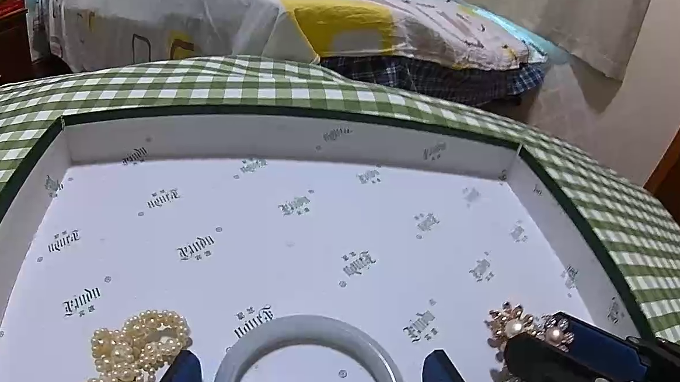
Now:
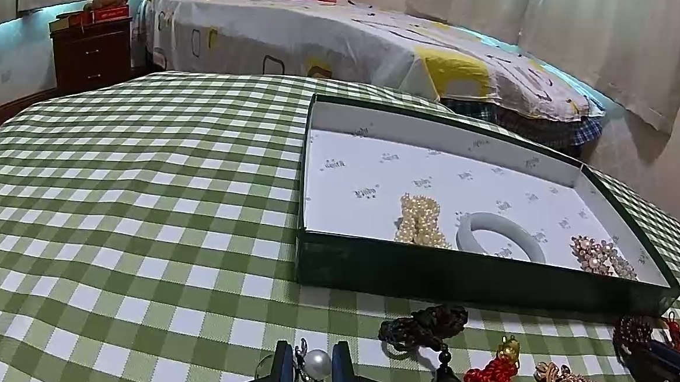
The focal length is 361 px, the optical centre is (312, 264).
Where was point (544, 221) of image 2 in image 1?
[442, 277]
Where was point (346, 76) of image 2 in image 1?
[206, 45]
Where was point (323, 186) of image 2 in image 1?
[28, 299]
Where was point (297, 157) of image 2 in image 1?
[24, 235]
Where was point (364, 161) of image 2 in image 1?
[111, 220]
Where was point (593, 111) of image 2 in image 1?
[534, 57]
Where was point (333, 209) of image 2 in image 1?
[24, 353]
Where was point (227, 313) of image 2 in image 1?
out of view
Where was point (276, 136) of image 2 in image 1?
hidden
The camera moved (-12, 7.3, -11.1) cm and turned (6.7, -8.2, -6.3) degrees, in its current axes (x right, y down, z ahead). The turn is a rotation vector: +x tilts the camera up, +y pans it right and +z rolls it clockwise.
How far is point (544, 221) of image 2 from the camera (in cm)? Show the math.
In image 1: (442, 277)
Lens distortion: too large to triangulate
Depth by eye ≈ 27.3 cm
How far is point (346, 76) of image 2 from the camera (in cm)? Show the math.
In image 1: (206, 45)
Lens distortion: too large to triangulate
Depth by eye ≈ 61.6 cm
